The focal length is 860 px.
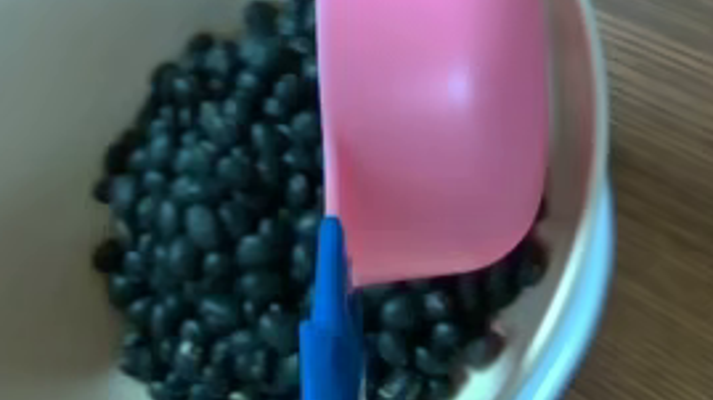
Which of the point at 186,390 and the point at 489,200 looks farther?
the point at 186,390

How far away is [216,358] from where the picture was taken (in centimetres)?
21.4

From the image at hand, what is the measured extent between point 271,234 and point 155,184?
43mm

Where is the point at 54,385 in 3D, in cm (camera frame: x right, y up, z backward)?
(-7.5, -4.6, -21.3)

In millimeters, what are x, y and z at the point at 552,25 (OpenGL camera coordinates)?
(36, 32, -160)

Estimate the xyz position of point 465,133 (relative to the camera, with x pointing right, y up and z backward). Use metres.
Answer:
(0.016, 0.010, -0.128)

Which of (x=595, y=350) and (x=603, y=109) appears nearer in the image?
(x=603, y=109)

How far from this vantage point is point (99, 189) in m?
0.245

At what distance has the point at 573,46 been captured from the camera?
0.153 m

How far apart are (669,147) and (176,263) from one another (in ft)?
0.452

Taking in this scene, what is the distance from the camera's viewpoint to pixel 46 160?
23.6cm

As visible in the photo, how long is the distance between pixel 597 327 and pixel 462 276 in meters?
0.058

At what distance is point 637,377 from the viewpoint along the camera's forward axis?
227 mm

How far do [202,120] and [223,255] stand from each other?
0.136 ft

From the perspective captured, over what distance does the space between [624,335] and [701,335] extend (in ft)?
0.064

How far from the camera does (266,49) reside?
225 mm

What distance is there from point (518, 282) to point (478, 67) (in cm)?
8.4

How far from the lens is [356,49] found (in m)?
0.128

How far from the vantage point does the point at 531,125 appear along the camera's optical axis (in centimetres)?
13.3

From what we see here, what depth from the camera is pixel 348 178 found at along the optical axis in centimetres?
13.0

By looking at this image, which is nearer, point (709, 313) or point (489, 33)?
point (489, 33)
